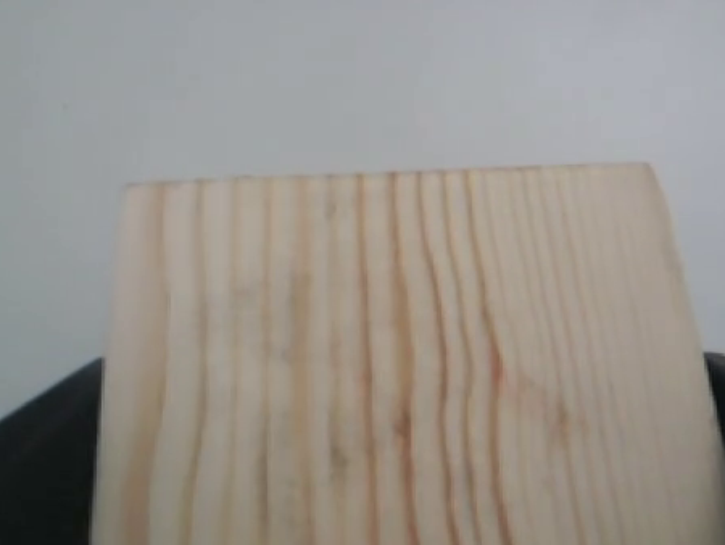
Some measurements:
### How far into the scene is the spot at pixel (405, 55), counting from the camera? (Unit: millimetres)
303

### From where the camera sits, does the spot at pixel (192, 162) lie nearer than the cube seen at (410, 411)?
nope

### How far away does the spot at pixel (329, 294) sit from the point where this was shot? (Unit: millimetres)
97

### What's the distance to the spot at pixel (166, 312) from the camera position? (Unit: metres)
0.096

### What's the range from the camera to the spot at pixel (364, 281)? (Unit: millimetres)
98

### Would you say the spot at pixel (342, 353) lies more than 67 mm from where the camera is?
yep

